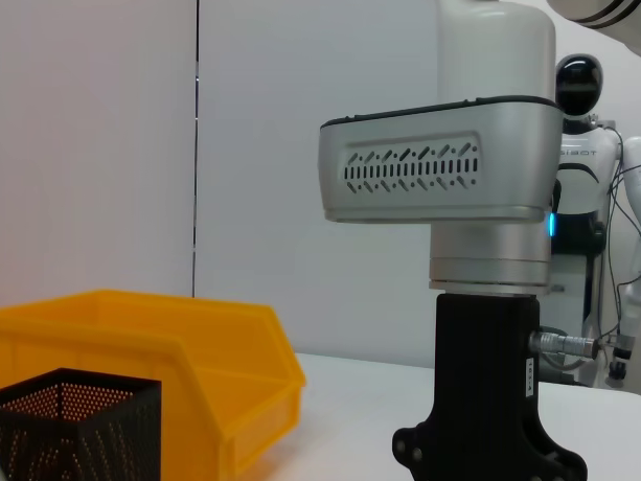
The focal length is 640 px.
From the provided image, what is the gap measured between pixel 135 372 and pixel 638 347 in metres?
2.38

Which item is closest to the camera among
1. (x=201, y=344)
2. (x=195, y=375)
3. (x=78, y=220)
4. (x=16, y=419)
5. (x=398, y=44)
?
(x=16, y=419)

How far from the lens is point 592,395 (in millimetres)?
724

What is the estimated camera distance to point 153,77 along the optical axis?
0.80 metres

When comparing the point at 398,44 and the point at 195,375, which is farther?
the point at 398,44

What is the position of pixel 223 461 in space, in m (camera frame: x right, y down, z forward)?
(-0.063, 0.143, 0.414)

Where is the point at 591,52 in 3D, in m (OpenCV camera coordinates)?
(1.023, -0.711, 2.444)

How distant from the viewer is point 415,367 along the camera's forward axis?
2.692 feet

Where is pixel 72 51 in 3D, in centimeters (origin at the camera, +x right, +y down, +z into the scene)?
(-25.7, -19.6, 66.4)

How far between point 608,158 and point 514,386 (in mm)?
2132

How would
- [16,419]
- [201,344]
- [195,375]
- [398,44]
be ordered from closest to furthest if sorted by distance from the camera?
[16,419], [195,375], [201,344], [398,44]

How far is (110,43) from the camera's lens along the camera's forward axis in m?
0.72

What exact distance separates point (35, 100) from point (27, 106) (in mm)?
11

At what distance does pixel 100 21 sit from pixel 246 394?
443 mm

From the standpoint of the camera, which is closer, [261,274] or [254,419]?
[254,419]

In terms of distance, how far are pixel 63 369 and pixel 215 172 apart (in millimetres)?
546

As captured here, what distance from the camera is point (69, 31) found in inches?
25.94

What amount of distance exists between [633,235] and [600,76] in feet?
2.04

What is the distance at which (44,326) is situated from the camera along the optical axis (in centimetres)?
45.6

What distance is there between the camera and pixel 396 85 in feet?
2.71

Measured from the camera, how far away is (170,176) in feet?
2.79

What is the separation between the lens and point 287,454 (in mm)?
537
